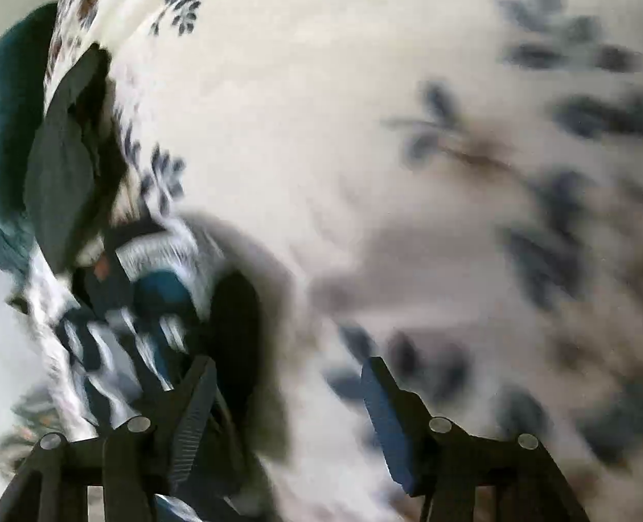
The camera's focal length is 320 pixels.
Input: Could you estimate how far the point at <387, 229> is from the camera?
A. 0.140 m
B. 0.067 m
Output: A. 0.140 m
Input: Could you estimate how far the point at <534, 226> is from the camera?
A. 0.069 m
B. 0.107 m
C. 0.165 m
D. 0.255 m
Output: B. 0.107 m
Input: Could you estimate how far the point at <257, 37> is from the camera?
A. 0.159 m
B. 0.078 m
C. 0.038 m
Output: A. 0.159 m
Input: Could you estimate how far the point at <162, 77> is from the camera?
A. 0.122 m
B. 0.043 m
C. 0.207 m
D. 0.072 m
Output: C. 0.207 m
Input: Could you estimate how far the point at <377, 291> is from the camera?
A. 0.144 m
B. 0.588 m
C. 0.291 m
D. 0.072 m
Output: A. 0.144 m
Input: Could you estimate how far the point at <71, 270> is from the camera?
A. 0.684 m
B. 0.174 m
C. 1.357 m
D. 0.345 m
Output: D. 0.345 m
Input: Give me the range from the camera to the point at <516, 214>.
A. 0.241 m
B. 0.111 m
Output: B. 0.111 m
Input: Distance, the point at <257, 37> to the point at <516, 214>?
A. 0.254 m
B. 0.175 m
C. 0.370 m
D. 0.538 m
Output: B. 0.175 m
